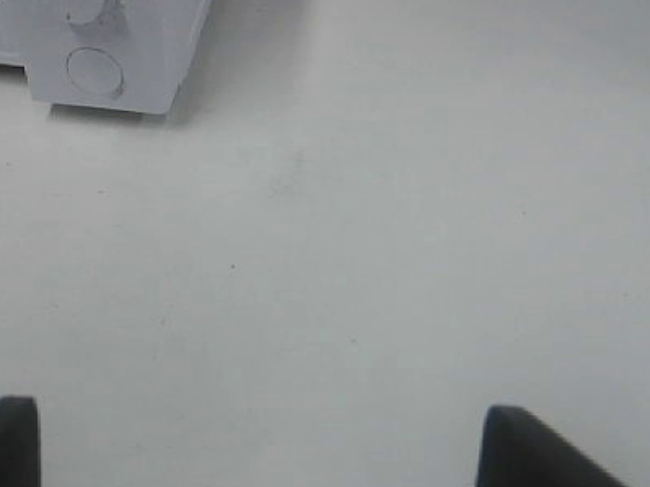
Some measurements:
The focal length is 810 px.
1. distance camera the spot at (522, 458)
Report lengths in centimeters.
10.8 cm
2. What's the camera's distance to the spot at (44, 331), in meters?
0.410 m
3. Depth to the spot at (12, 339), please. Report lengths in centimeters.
40.5 cm
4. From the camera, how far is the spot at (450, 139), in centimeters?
53.9 cm
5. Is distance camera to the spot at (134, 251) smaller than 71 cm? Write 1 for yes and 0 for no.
1
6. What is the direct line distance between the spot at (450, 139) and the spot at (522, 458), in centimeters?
44.5 cm
